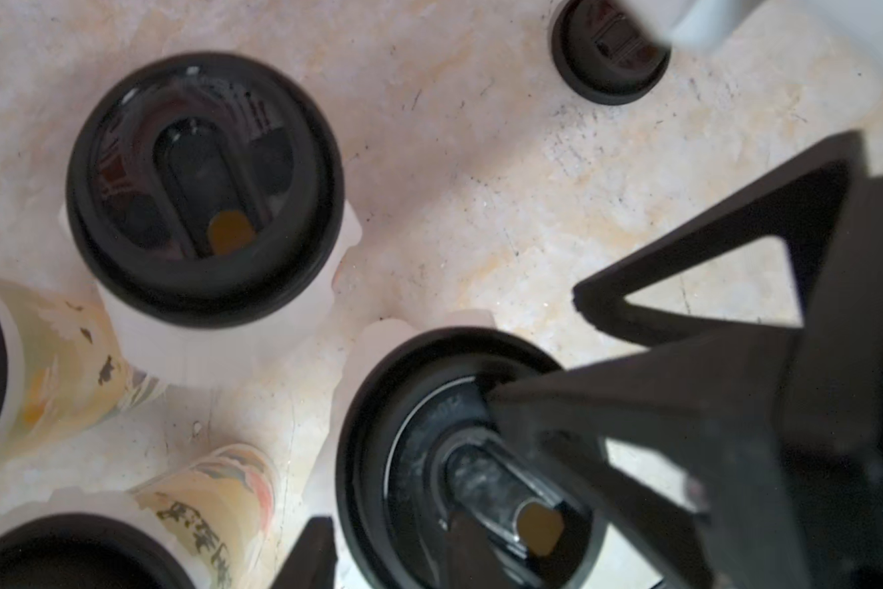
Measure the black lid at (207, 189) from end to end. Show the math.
Real span ≈ 8.3 cm
Edges: (67, 189), (343, 189)
Apparent span = 343 - 67 = 276 px
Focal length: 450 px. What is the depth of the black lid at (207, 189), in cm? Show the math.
Depth = focal length · real span / apparent span = 450 · 8.3 / 276 = 13.5 cm
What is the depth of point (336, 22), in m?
0.350
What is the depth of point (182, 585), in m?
0.141
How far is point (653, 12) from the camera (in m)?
0.067
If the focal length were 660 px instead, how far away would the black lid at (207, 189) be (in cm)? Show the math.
Depth = focal length · real span / apparent span = 660 · 8.3 / 276 = 19.8 cm
